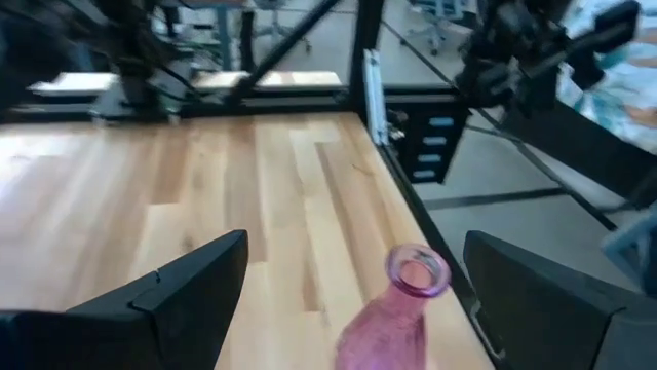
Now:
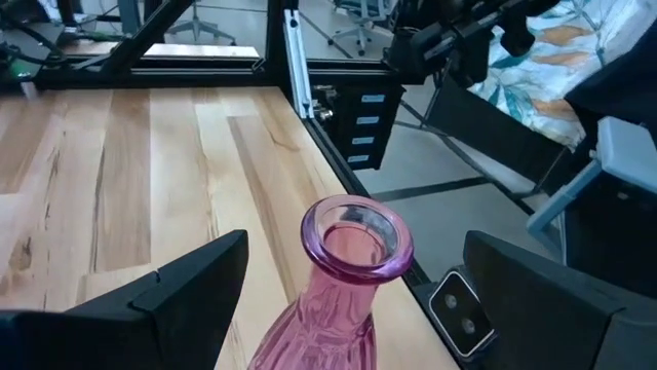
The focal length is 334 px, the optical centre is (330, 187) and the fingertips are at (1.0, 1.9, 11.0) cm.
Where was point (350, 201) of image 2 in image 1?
[419, 248]
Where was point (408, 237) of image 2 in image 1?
[447, 273]
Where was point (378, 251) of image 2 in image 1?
[429, 279]
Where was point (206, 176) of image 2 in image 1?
[302, 195]
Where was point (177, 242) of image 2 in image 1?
[284, 248]
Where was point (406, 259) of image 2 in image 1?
[441, 286]
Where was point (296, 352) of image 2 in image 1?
[376, 336]
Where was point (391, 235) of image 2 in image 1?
[438, 271]
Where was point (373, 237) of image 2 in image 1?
[428, 271]
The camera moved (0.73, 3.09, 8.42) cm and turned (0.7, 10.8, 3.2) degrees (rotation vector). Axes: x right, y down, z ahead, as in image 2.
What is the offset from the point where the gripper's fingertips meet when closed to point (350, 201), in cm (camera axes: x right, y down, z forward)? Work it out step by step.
Same point in image 1: (419, 248)
Lens distortion: small
Corrected for the turn = (419, 248) rotated by (-0.7, -10.8, -3.2) degrees = (357, 247)
Disparity in y = 247 − 201 = 46 px
Pixels from centre = 247 − 187 = 60 px
Depth = (focal length × move down − pixels from centre × move ahead) / disparity = (334 × 3.09 − 60 × 8.42) / 46 = (1032.06 − 505.2) / 46 = 526.86 / 46 = 11.5 cm
Right of the camera = (x − centre x) × depth / focal length = (350 − 330) × 11.5 / 334 = 0.7 cm
Down from the camera = (y − centre y) × depth / focal length = (201 − 187) × 11.5 / 334 = 0.5 cm
From the fingertips = (right, down, depth) − fingertips = (0.7, 0.5, 11.5) − (1.0, 1.9, 11.0) = (-0.3, -1.4, 0.5) cm
Between the fingers? maybe
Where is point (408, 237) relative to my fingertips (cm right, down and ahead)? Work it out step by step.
Same point in image 1: (447, 273)
Lens distortion: small
Corrected for the turn = (447, 273) rotated by (-0.7, -10.8, -3.2) degrees = (385, 269)
Disparity in y = 269 − 237 = 32 px
Pixels from centre = 269 − 187 = 82 px
Depth = (focal length × move down − pixels from centre × move ahead) / disparity = (334 × 3.09 − 82 × 8.42) / 32 = (1032.06 − 690.44) / 32 = 341.62 / 32 = 10.7 cm
Right of the camera = (x − centre x) × depth / focal length = (408 − 330) × 10.7 / 334 = 2.5 cm
Down from the camera = (y − centre y) × depth / focal length = (237 − 187) × 10.7 / 334 = 1.6 cm
From the fingertips = (right, down, depth) − fingertips = (2.5, 1.6, 10.7) − (1.0, 1.9, 11.0) = (1.5, -0.3, -0.3) cm
Between the fingers? yes
